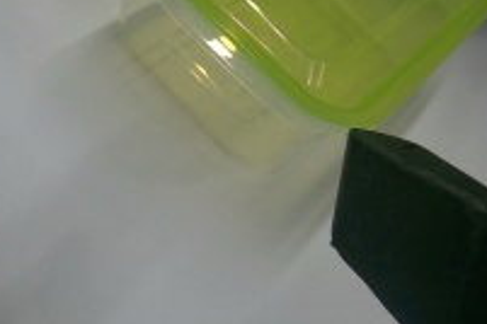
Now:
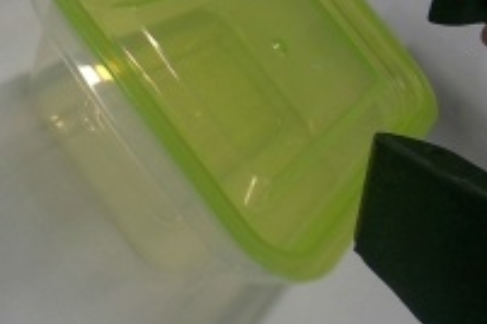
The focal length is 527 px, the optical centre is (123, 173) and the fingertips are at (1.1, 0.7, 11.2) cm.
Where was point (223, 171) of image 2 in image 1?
[295, 69]
